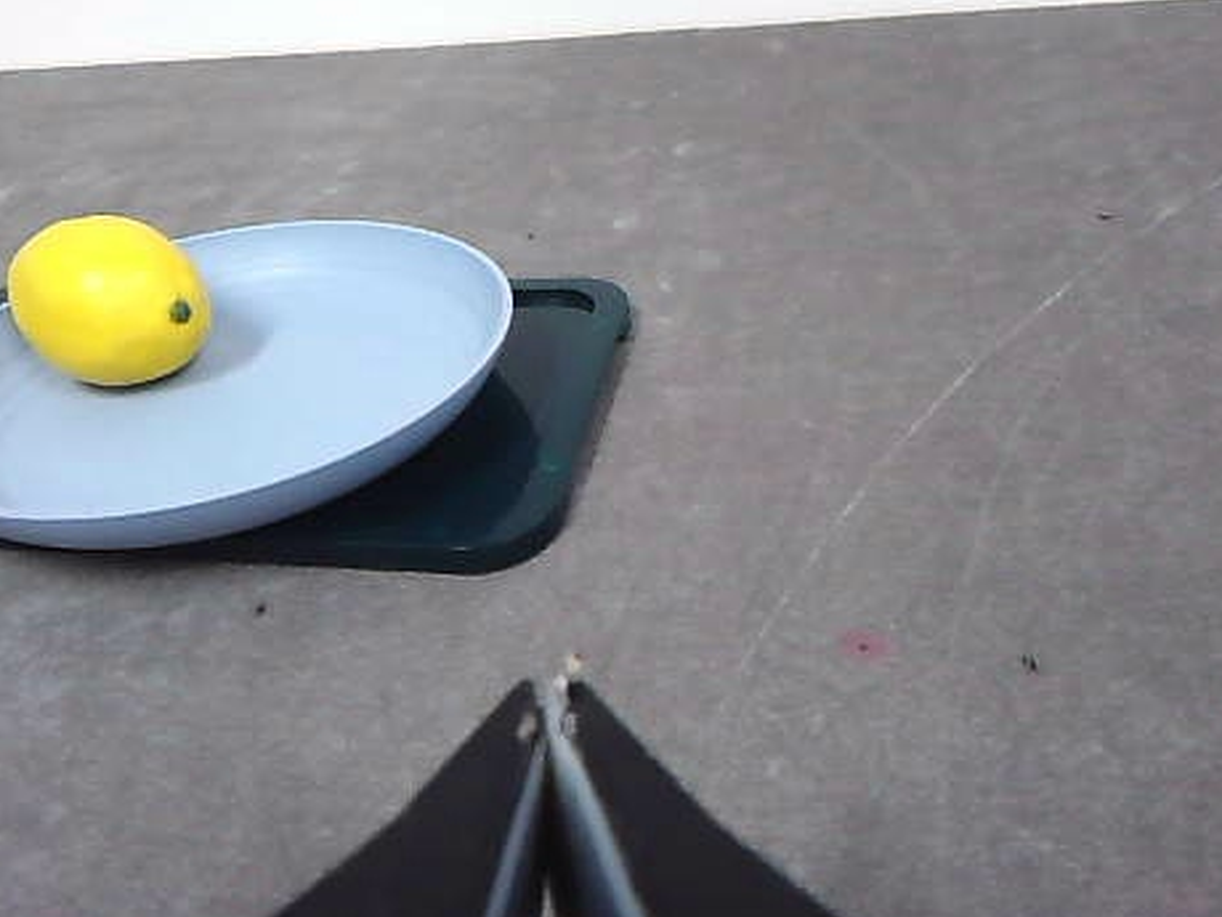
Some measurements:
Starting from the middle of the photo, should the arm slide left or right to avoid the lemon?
Right
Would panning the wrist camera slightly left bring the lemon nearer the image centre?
Yes
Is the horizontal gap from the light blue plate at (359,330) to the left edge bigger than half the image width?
No
